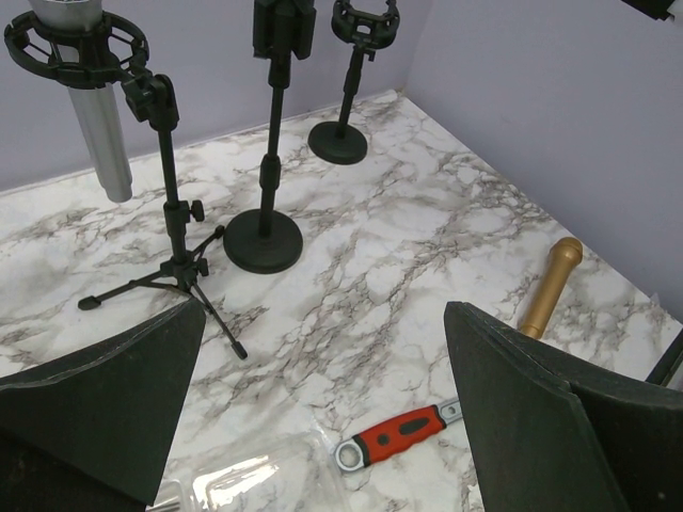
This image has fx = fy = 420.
Which direction should the gripper move sideways to give the silver microphone at column 96, row 107 a wide berth?
=> Right
Does a move to the right take the gripper toward the stand at column 261, row 239?
=> No
If the robot picked up the silver microphone at column 96, row 107 and carried it over to the stand at column 261, row 239, would it move up or down in the image?
=> Down
Is 30 inches of forward travel enough to carry the fingertips beyond the point where they line up with the stand at column 261, row 239?
=> Yes
